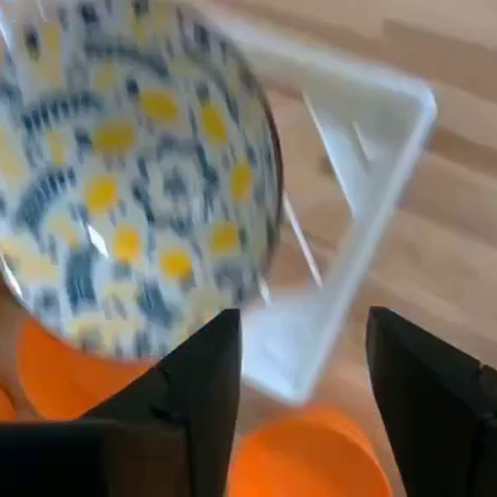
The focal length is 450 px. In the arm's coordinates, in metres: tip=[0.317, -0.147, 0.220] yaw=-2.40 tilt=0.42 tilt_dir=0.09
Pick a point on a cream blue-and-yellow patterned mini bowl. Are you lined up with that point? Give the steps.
Cream blue-and-yellow patterned mini bowl: at (127, 178)
Going straight down, the gripper lands at: (360, 275)
Gap right in the picture ≈ -0.094 m
Gap up in the picture ≈ 0.040 m
Picture right, in the arm's axes = (cos(yaw), sin(yaw)) = (cos(-2.40), sin(-2.40)) = (-0.737, -0.675)
Picture up, in the arm's axes = (-sin(yaw), cos(yaw)) = (0.675, -0.737)
Move = gap right · picture right + gap up · picture up = -0.094 · (-0.737, -0.675) + 0.040 · (0.675, -0.737) = (0.096, 0.034) m
Target = tip + move = (0.317, -0.147) + (0.096, 0.034) = (0.413, -0.113) m
Distance to move = √(0.096² + 0.034²) = 0.102 m
Lined up (within 0.02 m)? 0.102 ≥ 0.02, so no
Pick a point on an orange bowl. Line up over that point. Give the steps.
Orange bowl: at (305, 456)
Going straight down, the gripper lands at: (360, 275)
Gap right in the picture ≈ -0.061 m
Gap up in the picture ≈ -0.173 m
Picture right, in the arm's axes = (cos(yaw), sin(yaw)) = (cos(-2.40), sin(-2.40)) = (-0.737, -0.675)
Picture up, in the arm's axes = (-sin(yaw), cos(yaw)) = (0.675, -0.737)
Move = gap right · picture right + gap up · picture up = -0.061 · (-0.737, -0.675) + (-0.173) · (0.675, -0.737) = (-0.072, 0.169) m
Target = tip + move = (0.317, -0.147) + (-0.072, 0.169) = (0.245, 0.022) m
Distance to move = √((-0.072)² + 0.169²) = 0.184 m
Already lined up (within 0.02 m)? 0.184 ≥ 0.02, so no
